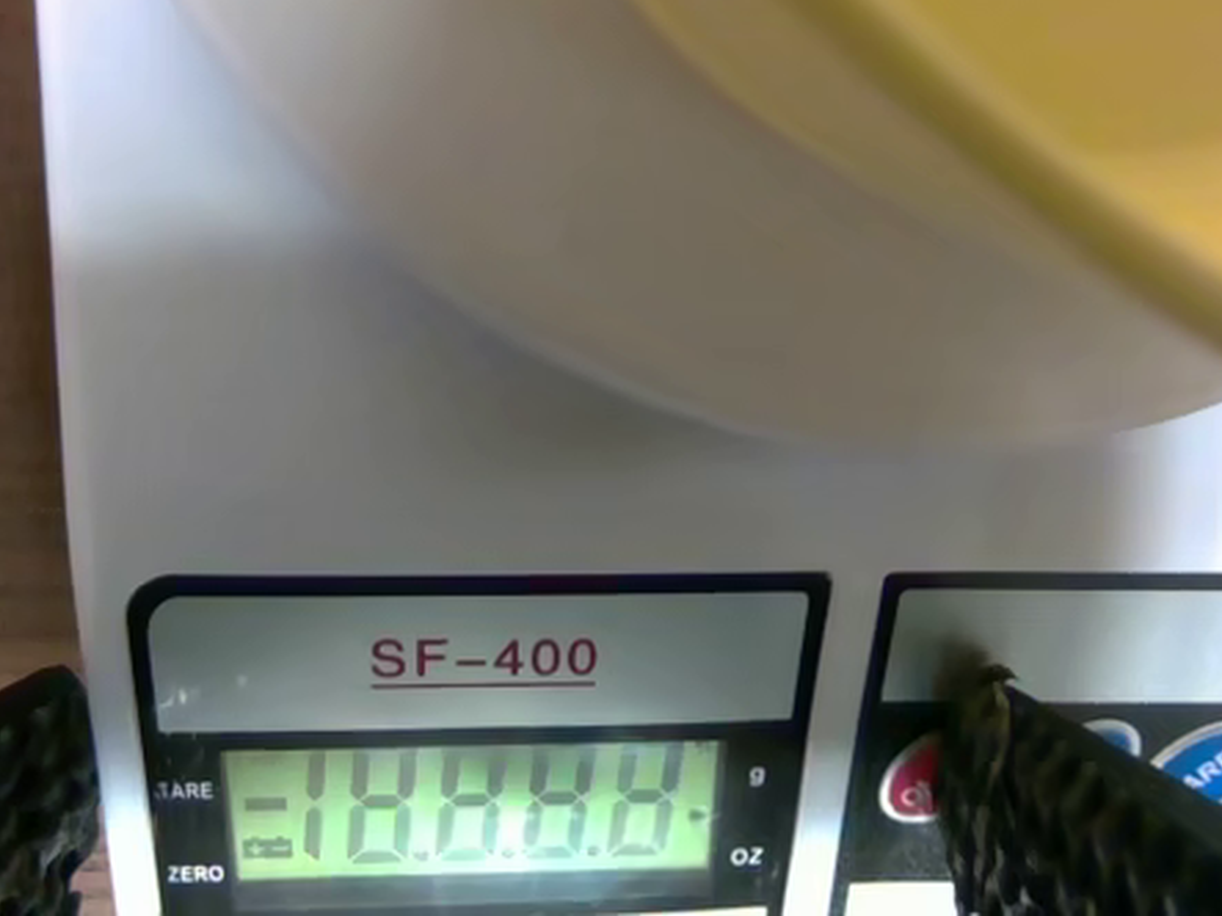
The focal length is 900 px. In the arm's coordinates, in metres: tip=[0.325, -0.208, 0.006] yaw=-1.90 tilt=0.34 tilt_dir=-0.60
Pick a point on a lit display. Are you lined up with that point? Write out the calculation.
Lit display: at (506, 807)
Spot straight below the gripper: (527, 738)
Error right in the picture ~ -0.003 m
Error up in the picture ~ -0.007 m
Picture right, in the arm's axes = (cos(yaw), sin(yaw)) = (cos(-1.90), sin(-1.90)) = (-0.323, -0.946)
Picture up, in the arm's axes = (-sin(yaw), cos(yaw)) = (0.946, -0.323)
Move = error right * picture right + error up * picture up = -0.003 * (-0.323, -0.946) + (-0.007) * (0.946, -0.323) = (-0.006, 0.005) m
Goal = tip + move = (0.325, -0.208) + (-0.006, 0.005) = (0.319, -0.203) m
Distance to move = sqrt((-0.006)**2 + 0.005**2) = 0.008 m
Lined up (within 0.02 m)? 0.008 < 0.02, so yes
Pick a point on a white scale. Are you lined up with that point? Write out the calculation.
White scale: at (473, 475)
Spot straight below the gripper: (527, 738)
Error right in the picture ~ -0.006 m
Error up in the picture ~ 0.030 m
Picture right, in the arm's axes = (cos(yaw), sin(yaw)) = (cos(-1.90), sin(-1.90)) = (-0.323, -0.946)
Picture up, in the arm's axes = (-sin(yaw), cos(yaw)) = (0.946, -0.323)
Move = error right * picture right + error up * picture up = -0.006 * (-0.323, -0.946) + 0.030 * (0.946, -0.323) = (0.030, -0.004) m
Goal = tip + move = (0.325, -0.208) + (0.030, -0.004) = (0.355, -0.212) m
Distance to move = sqrt(0.030**2 + (-0.004)**2) = 0.030 m
Lined up (within 0.02 m)? 0.030 >= 0.02, so no
